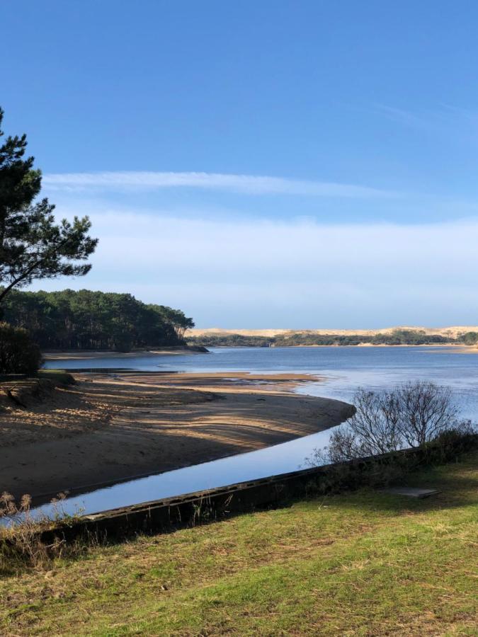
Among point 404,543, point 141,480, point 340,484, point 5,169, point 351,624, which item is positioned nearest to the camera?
point 351,624

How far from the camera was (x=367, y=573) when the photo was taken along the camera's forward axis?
6.02m

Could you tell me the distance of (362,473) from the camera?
11.7 m

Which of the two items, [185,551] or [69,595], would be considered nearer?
[69,595]

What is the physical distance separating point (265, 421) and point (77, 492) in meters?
11.8

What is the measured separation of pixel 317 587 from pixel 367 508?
4268mm

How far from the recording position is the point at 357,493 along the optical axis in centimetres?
1084

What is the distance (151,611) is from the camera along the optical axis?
528cm

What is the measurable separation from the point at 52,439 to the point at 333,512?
971 centimetres

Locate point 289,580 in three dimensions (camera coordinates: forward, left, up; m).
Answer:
(5.89, -0.49, -2.51)

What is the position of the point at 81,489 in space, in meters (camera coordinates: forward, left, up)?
(13.80, 3.52, -3.83)

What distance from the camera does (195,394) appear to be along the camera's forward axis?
3048cm

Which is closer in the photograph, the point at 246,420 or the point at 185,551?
the point at 185,551

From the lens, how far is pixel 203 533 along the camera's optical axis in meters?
8.38

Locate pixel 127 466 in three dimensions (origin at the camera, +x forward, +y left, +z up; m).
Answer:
(16.05, 2.89, -3.86)

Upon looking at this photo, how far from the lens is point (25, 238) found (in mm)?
28734

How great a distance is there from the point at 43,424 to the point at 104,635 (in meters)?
13.9

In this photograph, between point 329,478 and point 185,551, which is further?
point 329,478

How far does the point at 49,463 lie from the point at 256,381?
3291cm

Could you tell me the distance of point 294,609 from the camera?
5168 millimetres

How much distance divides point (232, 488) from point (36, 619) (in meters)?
5.16

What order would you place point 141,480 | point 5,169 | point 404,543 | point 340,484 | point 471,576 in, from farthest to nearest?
point 5,169 > point 141,480 > point 340,484 > point 404,543 > point 471,576

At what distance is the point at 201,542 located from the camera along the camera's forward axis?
787 centimetres
